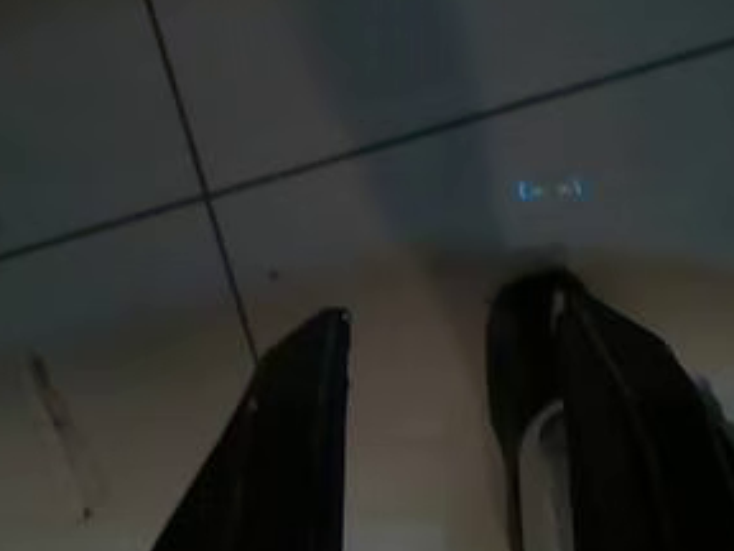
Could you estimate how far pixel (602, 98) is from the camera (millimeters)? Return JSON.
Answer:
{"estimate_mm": 616}
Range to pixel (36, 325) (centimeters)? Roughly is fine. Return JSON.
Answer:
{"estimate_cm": 65}
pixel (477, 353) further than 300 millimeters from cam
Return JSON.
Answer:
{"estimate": true}
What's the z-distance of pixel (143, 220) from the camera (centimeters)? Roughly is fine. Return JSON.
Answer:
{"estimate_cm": 64}
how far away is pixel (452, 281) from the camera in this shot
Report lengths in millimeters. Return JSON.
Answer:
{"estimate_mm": 639}
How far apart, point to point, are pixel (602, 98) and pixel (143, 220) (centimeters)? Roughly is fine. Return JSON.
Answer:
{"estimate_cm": 29}
